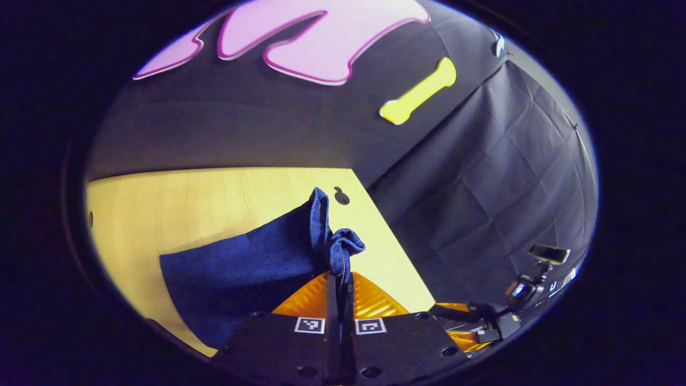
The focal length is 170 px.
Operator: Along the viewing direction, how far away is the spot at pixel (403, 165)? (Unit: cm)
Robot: Its depth is about 74.9 cm.
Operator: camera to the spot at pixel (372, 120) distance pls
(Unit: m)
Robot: Somewhere near 0.356 m.
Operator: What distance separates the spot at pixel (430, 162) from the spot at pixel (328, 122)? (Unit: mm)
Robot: The distance is about 575 mm.
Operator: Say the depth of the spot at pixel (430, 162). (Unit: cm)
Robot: About 69.5 cm.
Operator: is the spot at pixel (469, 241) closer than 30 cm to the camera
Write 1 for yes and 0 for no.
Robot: 0
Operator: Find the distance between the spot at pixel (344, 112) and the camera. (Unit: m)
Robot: 0.302 m, roughly.
